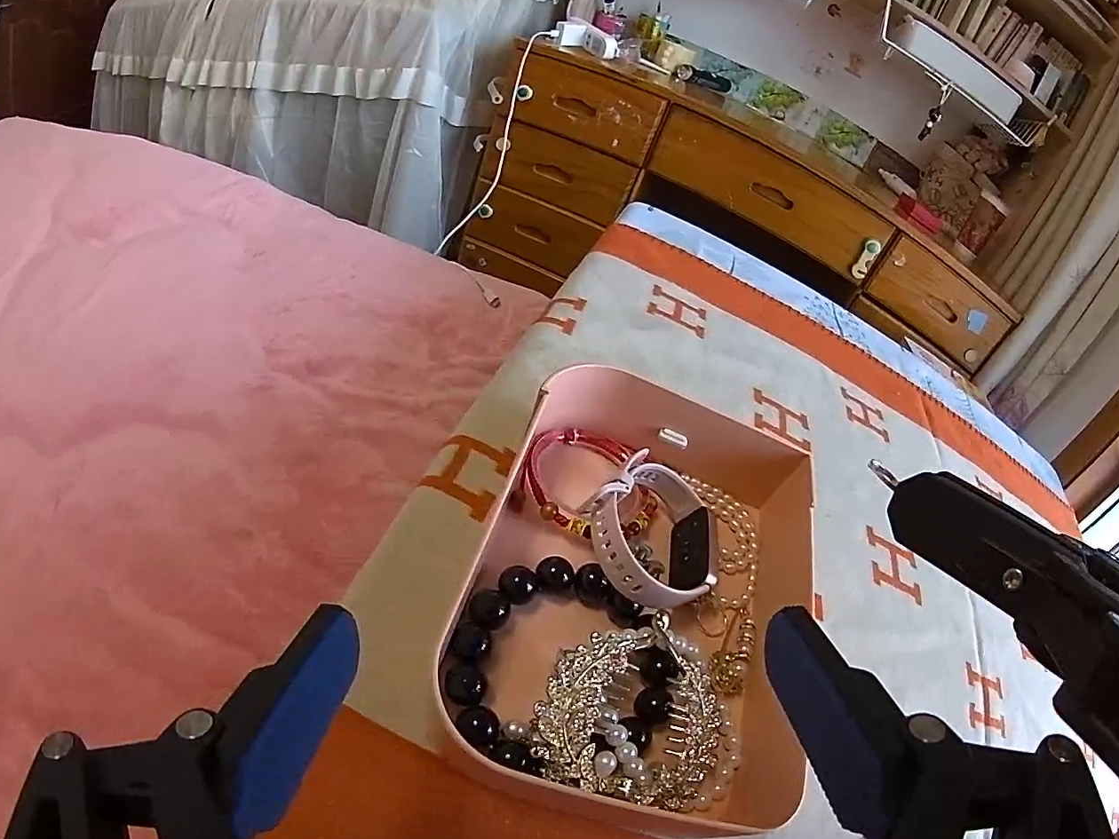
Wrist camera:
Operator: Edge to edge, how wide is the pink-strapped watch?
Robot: ~59 millimetres.
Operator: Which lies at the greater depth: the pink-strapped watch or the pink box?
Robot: The pink box.
